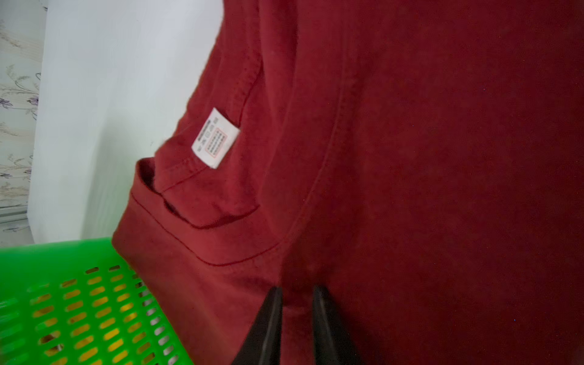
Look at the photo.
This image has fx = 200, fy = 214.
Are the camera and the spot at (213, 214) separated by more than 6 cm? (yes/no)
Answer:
Yes
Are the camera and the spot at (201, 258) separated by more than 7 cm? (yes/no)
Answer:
Yes
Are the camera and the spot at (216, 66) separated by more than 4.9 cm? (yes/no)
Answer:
Yes
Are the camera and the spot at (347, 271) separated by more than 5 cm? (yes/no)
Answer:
Yes
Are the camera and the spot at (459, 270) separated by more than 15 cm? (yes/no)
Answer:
No
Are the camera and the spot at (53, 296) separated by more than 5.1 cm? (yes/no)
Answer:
Yes
